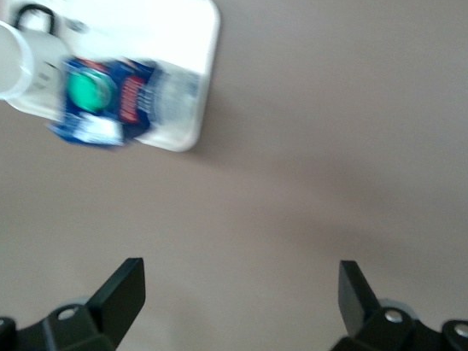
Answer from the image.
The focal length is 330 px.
tool-frame move to the tray seen at 115,14 (inches):
left 7.8; up 8.3; forward 12.7
